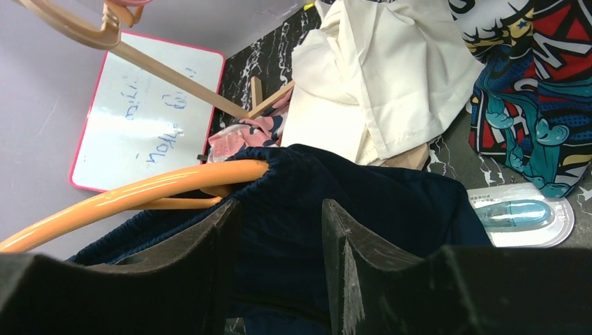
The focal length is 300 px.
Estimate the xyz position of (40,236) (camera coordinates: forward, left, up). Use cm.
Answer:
(14.0, 11.9, -3.1)

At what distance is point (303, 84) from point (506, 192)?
1.093ft

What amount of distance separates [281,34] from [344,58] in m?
0.392

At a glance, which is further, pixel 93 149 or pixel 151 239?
pixel 93 149

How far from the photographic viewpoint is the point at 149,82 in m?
0.772

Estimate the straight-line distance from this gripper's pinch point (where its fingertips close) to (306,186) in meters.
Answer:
0.023

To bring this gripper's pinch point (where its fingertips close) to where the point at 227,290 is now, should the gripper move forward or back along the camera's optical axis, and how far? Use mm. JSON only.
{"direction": "back", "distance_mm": 31}

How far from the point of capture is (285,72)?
68.7 centimetres

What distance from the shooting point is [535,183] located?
12.40 inches

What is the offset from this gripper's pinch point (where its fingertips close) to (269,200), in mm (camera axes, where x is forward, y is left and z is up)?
(10, 6, 2)

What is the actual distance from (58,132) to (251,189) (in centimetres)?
79.2

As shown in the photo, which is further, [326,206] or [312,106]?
[312,106]

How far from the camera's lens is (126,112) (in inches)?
29.65

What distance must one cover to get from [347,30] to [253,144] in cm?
28.9

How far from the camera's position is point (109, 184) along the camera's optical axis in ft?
2.373

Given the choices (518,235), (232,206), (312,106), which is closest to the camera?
(232,206)

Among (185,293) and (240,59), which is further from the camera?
(240,59)

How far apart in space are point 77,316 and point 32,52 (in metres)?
0.927

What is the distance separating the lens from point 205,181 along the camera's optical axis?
14.5 centimetres

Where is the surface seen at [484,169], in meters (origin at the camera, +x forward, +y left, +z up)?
(0.360, -0.225, 0.001)

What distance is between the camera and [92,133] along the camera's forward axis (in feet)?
2.403

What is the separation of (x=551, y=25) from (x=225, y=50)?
2.761 ft

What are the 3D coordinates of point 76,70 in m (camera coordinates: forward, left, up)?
(0.755, 0.555, 0.254)

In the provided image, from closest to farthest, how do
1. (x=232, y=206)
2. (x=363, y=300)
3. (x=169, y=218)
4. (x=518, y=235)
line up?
(x=363, y=300), (x=232, y=206), (x=169, y=218), (x=518, y=235)

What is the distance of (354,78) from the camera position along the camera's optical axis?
1.312 ft

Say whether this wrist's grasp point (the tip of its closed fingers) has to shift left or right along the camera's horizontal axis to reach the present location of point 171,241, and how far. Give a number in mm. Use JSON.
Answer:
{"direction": "left", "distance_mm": 30}

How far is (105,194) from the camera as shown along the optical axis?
0.455 feet
